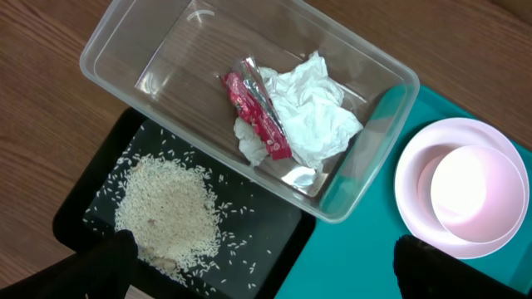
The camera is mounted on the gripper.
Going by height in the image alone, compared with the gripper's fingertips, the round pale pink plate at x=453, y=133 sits higher.
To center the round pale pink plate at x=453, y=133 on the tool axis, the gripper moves 25.9cm right and 7.0cm down.
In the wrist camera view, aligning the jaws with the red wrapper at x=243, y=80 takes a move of 2.9cm left and 0.6cm up.
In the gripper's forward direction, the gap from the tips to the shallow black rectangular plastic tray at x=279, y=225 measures 21.0cm.
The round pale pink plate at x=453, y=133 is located 38.4cm from the end effector's fingertips.
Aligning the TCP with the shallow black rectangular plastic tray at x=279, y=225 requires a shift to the right.
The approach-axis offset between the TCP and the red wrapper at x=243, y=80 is 25.6cm.
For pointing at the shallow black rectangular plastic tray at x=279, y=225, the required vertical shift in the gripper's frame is down.
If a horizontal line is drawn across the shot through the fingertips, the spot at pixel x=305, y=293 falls below it.
